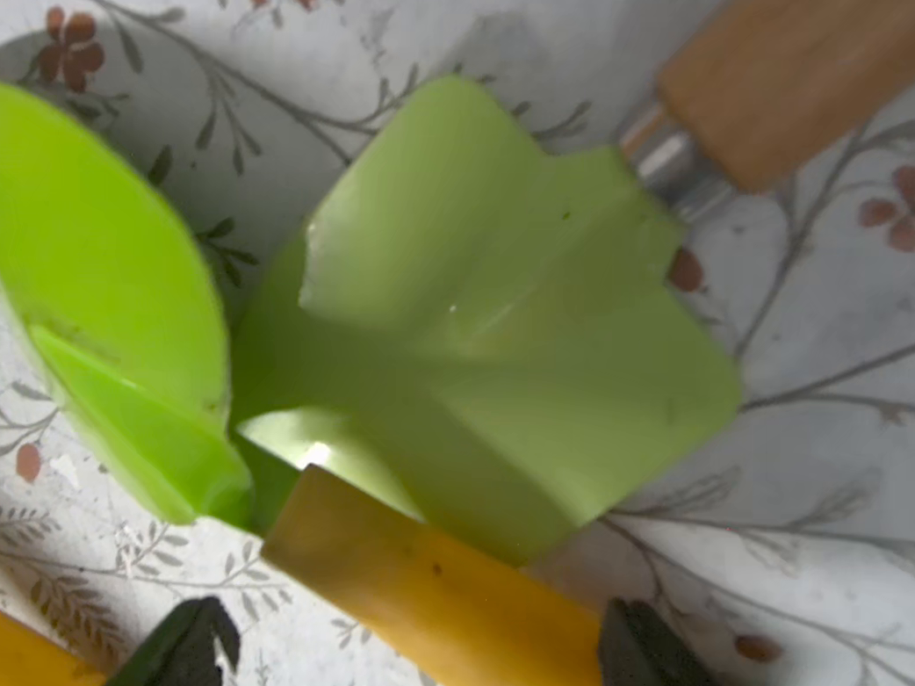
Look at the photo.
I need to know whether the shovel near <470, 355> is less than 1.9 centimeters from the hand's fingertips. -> Nope
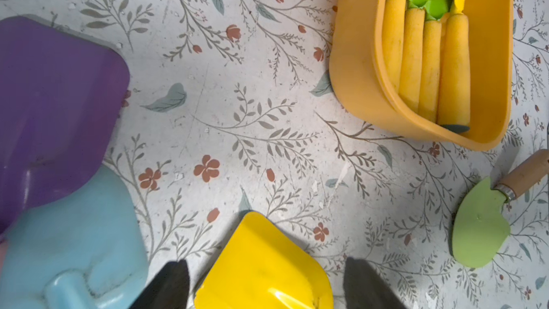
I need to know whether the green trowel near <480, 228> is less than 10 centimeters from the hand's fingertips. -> Nope
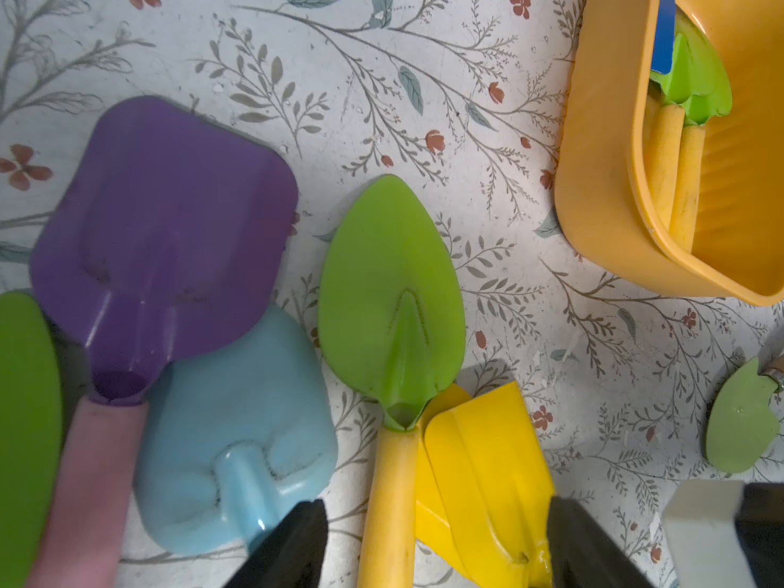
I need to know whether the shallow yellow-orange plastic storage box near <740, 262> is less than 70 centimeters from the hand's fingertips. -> Yep
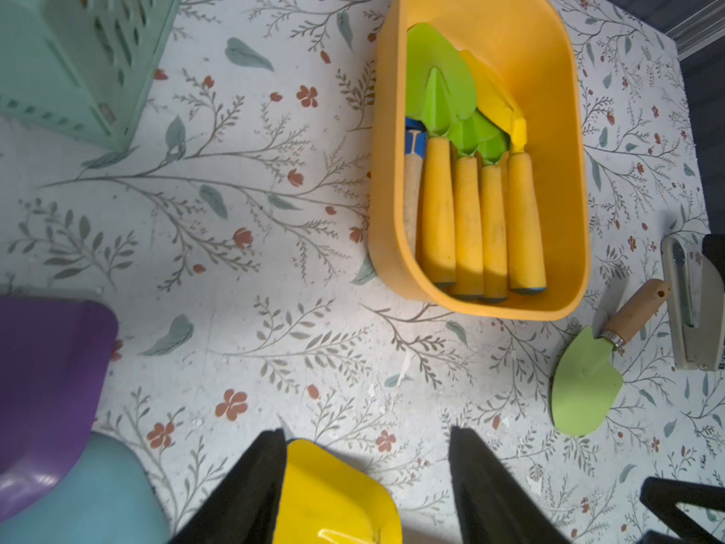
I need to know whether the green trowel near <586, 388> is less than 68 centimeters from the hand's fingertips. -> Yep
